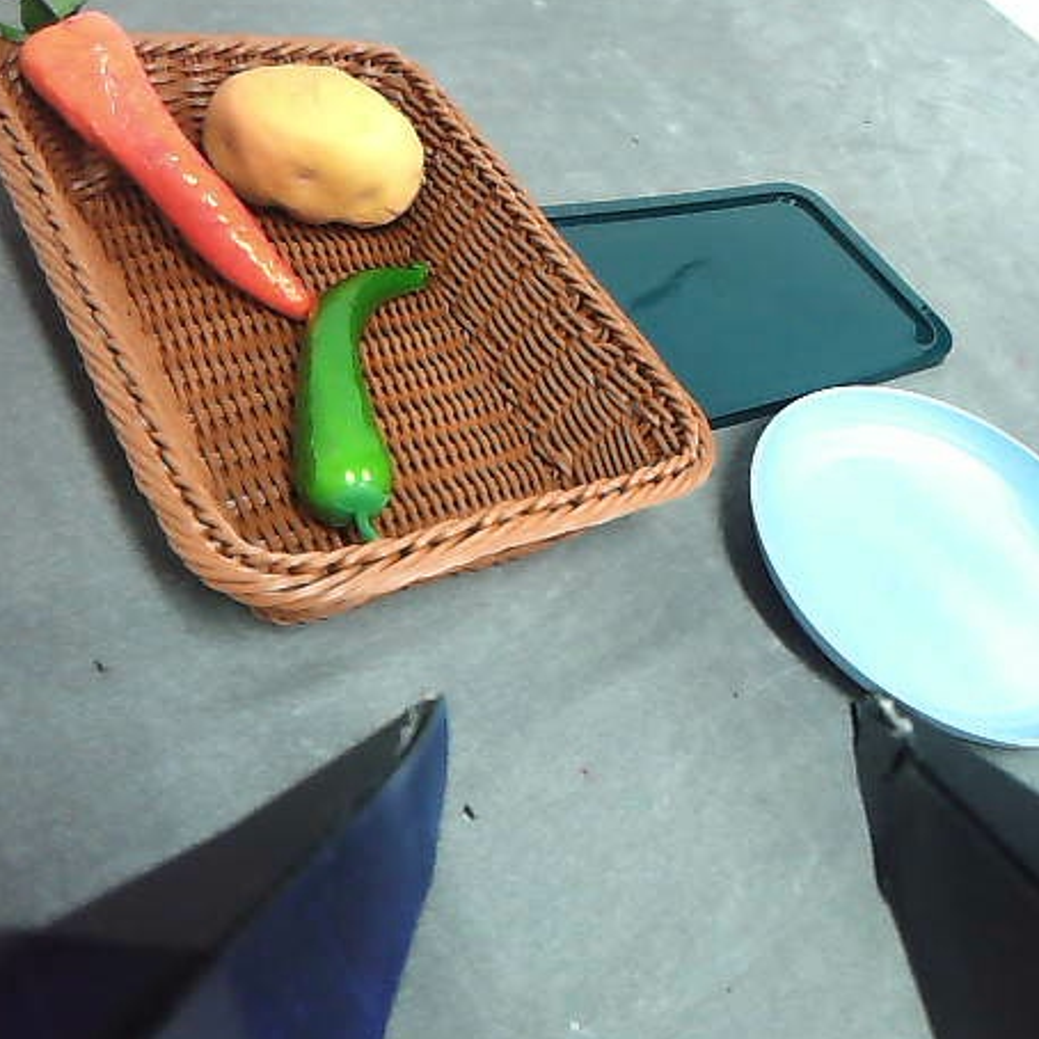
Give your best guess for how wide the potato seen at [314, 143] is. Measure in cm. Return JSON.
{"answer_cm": 6.5}
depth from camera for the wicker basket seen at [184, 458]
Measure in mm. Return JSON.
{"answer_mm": 306}
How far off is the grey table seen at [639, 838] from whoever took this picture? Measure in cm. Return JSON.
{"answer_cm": 34.7}
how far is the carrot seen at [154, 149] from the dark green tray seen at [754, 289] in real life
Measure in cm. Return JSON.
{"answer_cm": 30.5}
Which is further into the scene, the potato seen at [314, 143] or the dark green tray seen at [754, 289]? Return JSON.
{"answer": "dark green tray"}
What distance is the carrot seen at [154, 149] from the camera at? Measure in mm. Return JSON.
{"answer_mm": 396}
